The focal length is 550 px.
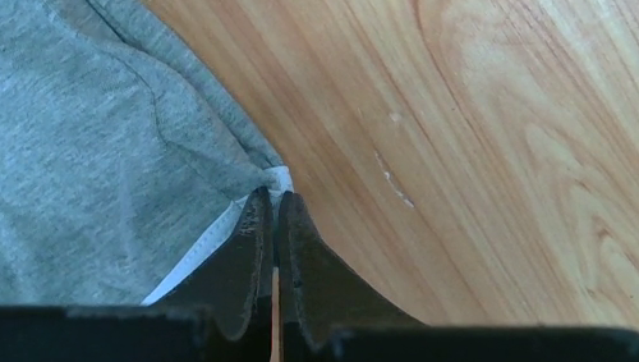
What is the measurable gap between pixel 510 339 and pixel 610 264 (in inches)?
5.17

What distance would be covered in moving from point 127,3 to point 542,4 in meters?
0.101

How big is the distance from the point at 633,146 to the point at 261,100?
92mm

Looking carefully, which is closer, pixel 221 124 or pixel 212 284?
pixel 212 284

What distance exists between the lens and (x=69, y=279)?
17.0 centimetres

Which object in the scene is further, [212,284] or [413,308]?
[413,308]

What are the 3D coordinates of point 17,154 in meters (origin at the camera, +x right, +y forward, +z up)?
(-0.088, 0.154, 0.008)

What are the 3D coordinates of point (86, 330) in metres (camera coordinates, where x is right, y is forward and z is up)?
(-0.014, 0.034, -0.009)

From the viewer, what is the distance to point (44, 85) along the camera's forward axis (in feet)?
0.476

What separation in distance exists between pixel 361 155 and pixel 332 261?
0.178ft

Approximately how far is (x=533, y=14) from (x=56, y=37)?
119 mm

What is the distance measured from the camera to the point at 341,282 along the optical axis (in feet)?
0.290

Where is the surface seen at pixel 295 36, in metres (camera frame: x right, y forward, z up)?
(-0.006, 0.136, 0.036)

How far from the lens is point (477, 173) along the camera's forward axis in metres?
0.145

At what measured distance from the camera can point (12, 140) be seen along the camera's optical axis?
152 mm

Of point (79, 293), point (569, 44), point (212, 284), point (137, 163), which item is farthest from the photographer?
point (79, 293)

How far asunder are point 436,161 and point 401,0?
4.2 centimetres

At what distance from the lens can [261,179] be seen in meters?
0.150

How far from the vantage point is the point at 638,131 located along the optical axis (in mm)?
134

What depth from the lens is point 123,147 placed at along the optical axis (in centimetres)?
15.0

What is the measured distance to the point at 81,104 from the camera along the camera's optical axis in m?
0.146

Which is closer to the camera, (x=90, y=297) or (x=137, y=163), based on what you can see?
(x=137, y=163)

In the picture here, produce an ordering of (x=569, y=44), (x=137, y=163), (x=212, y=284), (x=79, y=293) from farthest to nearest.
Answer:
1. (x=79, y=293)
2. (x=137, y=163)
3. (x=569, y=44)
4. (x=212, y=284)
